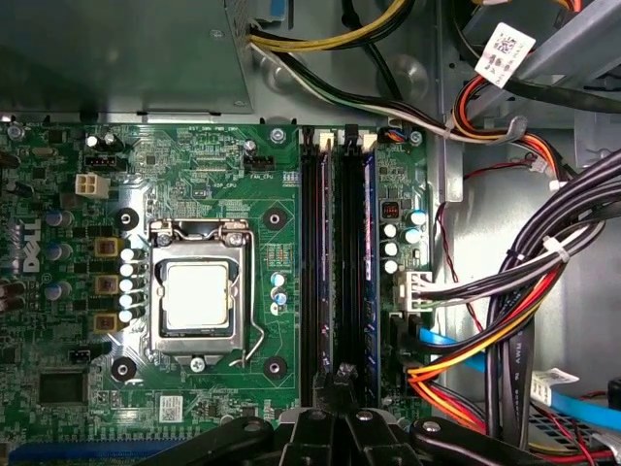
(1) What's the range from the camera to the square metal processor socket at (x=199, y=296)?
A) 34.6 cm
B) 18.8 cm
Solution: B) 18.8 cm
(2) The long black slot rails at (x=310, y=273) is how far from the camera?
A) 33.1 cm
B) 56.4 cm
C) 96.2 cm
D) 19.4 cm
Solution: D) 19.4 cm
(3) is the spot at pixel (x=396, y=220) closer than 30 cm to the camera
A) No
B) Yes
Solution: B) Yes
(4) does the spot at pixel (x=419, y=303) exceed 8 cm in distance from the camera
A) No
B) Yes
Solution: B) Yes
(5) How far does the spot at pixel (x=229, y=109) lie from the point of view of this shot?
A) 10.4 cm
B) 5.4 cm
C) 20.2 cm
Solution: C) 20.2 cm
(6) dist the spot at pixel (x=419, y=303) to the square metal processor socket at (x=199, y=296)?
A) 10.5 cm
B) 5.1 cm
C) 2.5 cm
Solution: A) 10.5 cm
